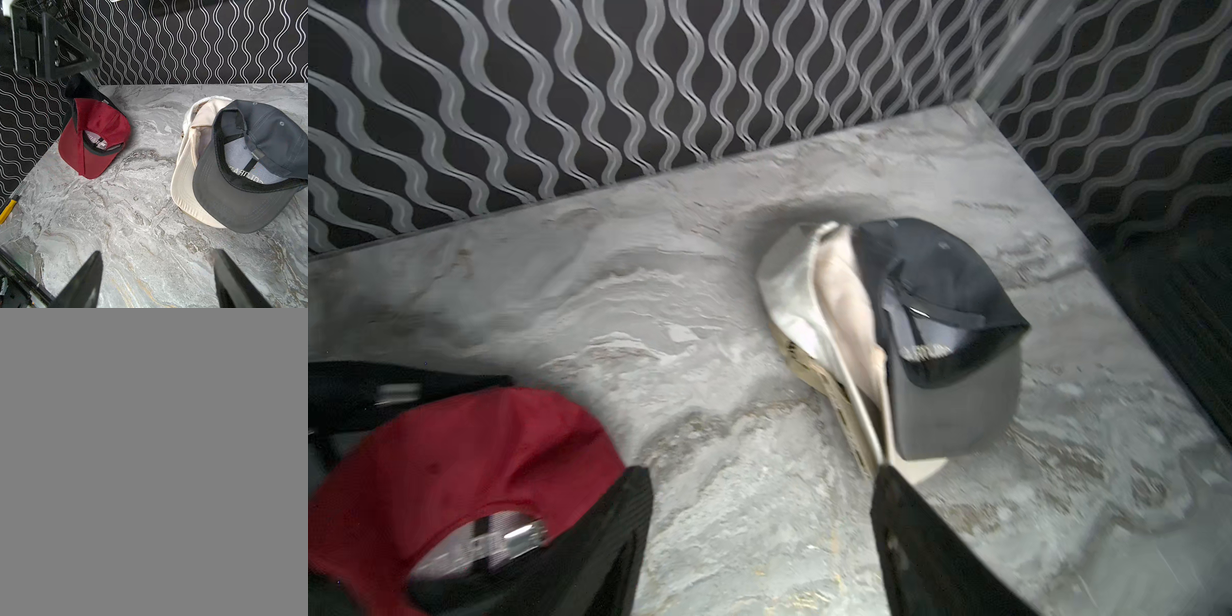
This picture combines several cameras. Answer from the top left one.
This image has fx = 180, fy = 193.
Operator: I want to know how far the dark grey cap at 267,156 is from the camera.
Robot: 36.7 cm
Operator: Is the dark grey cap at 267,156's width bigger than 10 cm? Reply YES or NO.
Robot: YES
Operator: I'd like the distance from the camera to the yellow-handled screwdriver at 6,210.
Robot: 56.5 cm
